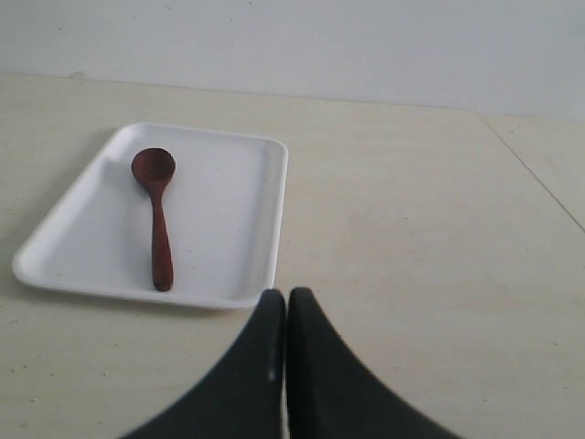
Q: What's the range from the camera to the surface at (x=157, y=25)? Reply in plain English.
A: It's 23.4 in away.
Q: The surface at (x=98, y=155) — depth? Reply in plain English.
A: 18.3 in or so.
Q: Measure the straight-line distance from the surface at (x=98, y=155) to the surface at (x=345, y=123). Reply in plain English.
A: Around 12.5 in, point to point.
